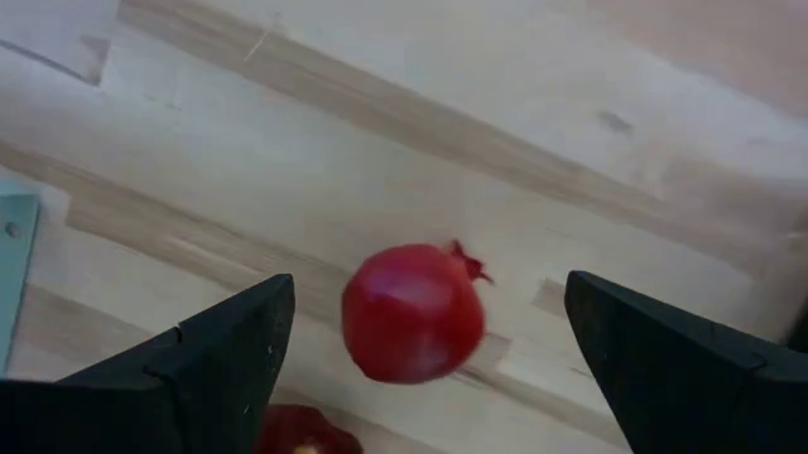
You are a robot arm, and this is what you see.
Prompt: Grasp planning: width of the round red pomegranate-looking toy fruit at x=413, y=313, in m? Digits only.
Response: 0.04

Prompt: How far away does the round red pomegranate-looking toy fruit at x=413, y=313 sit from the point where this was shot, in m? Digits only.
Response: 0.12

